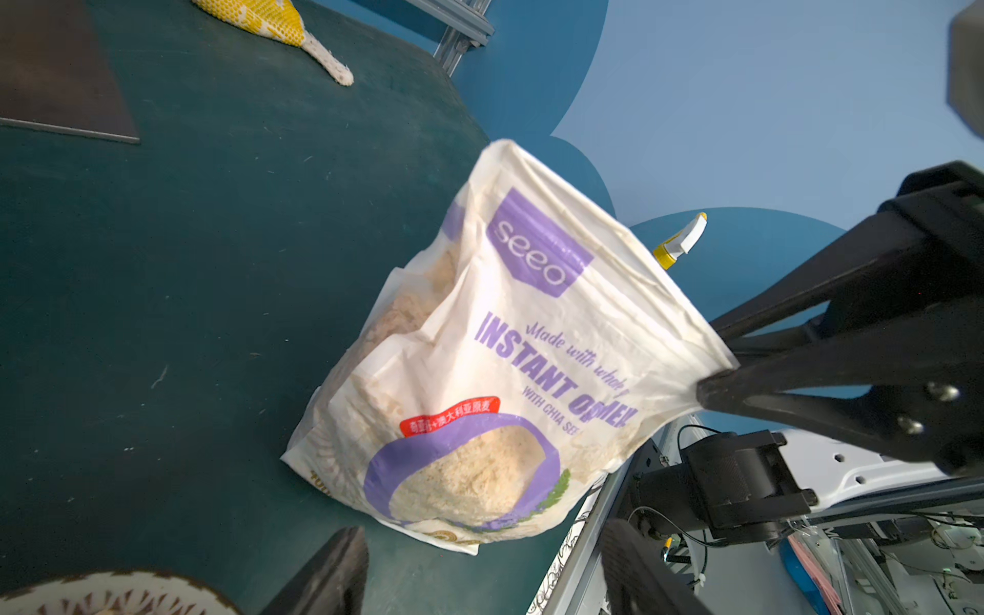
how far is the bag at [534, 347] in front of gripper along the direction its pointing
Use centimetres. 3.2
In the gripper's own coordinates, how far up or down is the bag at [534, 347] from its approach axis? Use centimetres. 3.5 up
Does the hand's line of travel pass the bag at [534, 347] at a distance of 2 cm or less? no
